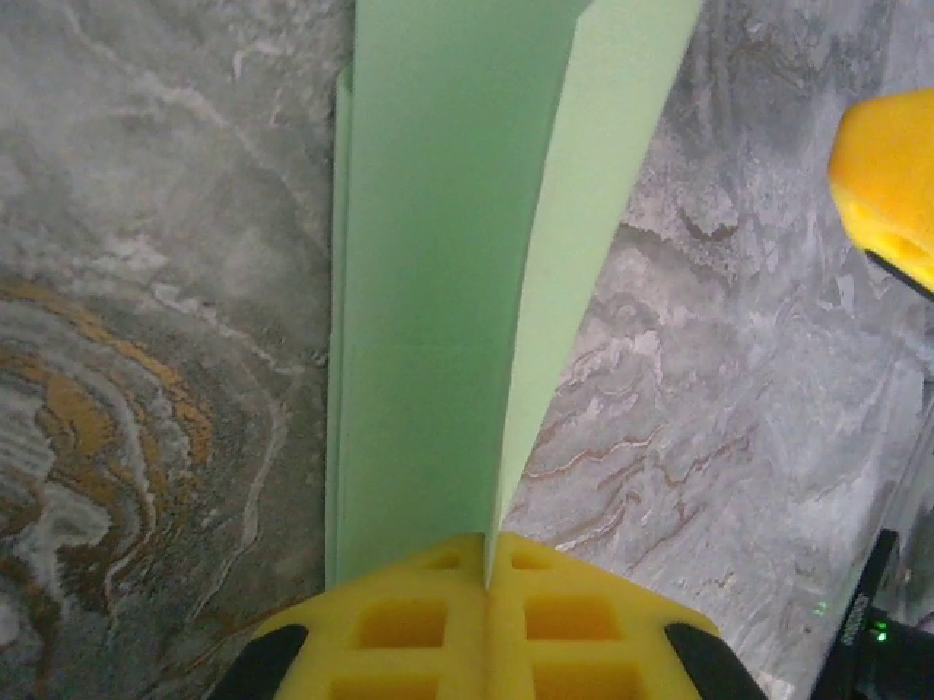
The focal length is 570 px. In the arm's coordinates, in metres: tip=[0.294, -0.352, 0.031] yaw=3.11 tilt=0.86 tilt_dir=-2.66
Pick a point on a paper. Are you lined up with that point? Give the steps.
Paper: at (438, 292)
Where the gripper would land if lowered straight down: (424, 540)
Error right in the picture ≈ -0.002 m
Error up in the picture ≈ 0.044 m
Picture right, in the arm's axes = (cos(yaw), sin(yaw)) = (cos(3.11), sin(3.11)) = (-1.000, 0.032)
Picture up, in the arm's axes = (-sin(yaw), cos(yaw)) = (-0.032, -1.000)
Move = error right * picture right + error up * picture up = -0.002 * (-1.000, 0.032) + 0.044 * (-0.032, -1.000) = (0.001, -0.044) m
New position = tip + move = (0.294, -0.352) + (0.001, -0.044) = (0.295, -0.396) m
Distance to move = sqrt(0.001^2 + (-0.044)^2) = 0.044 m
Lined up (within 0.02 m)? 0.044 >= 0.02, so no
